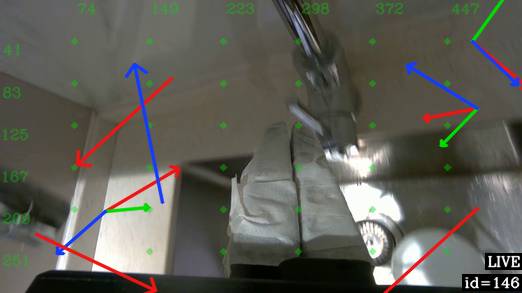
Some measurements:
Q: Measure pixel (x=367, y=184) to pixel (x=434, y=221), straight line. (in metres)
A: 0.120 meters
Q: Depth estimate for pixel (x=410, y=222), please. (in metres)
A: 0.433 meters
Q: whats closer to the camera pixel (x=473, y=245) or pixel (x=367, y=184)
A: pixel (x=473, y=245)
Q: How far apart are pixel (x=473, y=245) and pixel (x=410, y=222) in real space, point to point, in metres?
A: 0.085 meters
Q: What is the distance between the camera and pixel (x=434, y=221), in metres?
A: 0.417 meters
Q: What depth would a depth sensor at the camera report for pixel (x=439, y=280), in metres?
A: 0.388 meters
